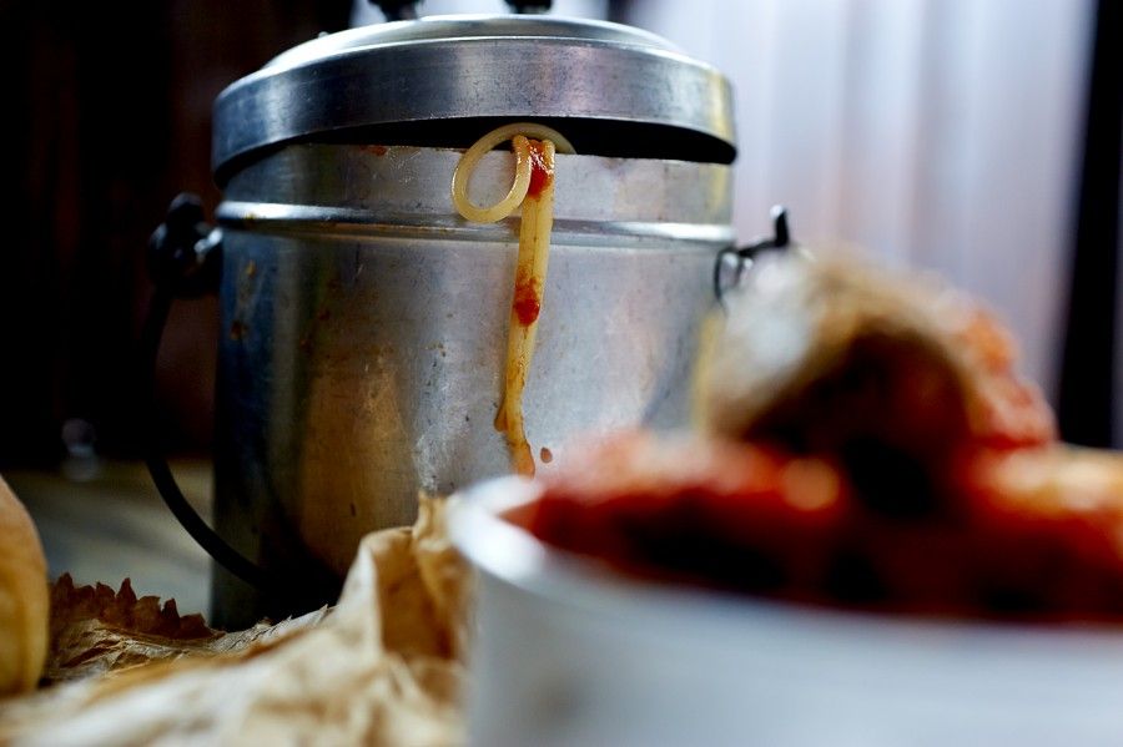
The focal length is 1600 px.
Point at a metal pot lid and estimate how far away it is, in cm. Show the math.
Pixel: (482, 90)
Edge pixels: (220, 94), (729, 86)
Size in the image = √((729 − 220)² + (94 − 86)²) = 509 px
True size ≈ 11.9 cm
Distance from the camera = focal length × true size ÷ size in the image = 1600 × 11.9 ÷ 509 = 37.4 cm
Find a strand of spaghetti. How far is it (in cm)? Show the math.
Pixel: (527, 260)
Edge pixels: (519, 122), (519, 472)
Size in the image = 472 − 122 = 350 px
True size ≈ 7.9 cm
Distance from the camera = focal length × true size ÷ size in the image = 1600 × 7.9 ÷ 350 = 36.1 cm
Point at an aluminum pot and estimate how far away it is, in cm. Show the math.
Pixel: (436, 281)
Edge pixels: (201, 530), (660, 41)
Size in the image = √((660 − 201)² + (530 − 41)²) = 671 px
True size ≈ 15.8 cm
Distance from the camera = focal length × true size ÷ size in the image = 1600 × 15.8 ÷ 671 = 37.7 cm
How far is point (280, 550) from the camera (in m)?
0.39
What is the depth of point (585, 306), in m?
0.38
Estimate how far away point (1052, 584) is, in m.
0.23
